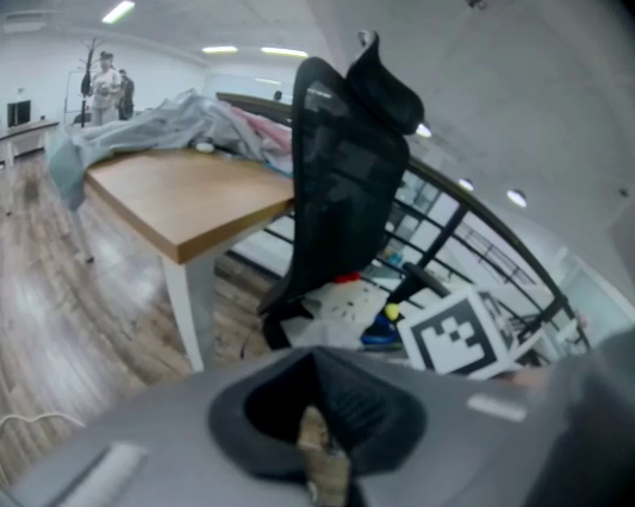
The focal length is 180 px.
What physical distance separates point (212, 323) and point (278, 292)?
15.6 centimetres

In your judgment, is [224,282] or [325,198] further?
[224,282]

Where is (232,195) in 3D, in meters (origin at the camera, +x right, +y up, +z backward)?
(-0.125, 0.087, -0.245)

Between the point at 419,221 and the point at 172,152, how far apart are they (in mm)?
1129

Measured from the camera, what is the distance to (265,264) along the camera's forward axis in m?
1.186

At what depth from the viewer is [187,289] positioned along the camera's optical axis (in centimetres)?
19.1

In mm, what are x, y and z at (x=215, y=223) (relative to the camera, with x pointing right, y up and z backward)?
(-109, 33, -173)

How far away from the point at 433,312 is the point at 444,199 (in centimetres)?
104.4

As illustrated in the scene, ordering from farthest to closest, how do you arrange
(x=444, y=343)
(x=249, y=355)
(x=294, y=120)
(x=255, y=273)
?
(x=255, y=273) → (x=249, y=355) → (x=294, y=120) → (x=444, y=343)

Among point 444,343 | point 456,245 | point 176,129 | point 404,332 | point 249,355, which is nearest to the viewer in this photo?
point 444,343

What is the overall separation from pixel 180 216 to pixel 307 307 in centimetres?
42.7

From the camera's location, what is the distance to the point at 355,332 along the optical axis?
18.22 inches

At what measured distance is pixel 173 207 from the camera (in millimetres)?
165

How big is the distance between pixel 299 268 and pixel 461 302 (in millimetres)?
307

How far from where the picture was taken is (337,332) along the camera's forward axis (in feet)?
1.485

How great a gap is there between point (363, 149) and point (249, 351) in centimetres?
90.3

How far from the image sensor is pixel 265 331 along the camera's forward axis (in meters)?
0.449

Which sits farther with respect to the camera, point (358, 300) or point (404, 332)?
point (358, 300)

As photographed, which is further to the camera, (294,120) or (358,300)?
(358,300)

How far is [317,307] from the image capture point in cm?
49.9

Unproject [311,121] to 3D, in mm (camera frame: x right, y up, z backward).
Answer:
(-8, 222, -264)

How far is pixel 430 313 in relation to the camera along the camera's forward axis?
12.0 cm

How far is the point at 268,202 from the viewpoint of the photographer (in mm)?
268
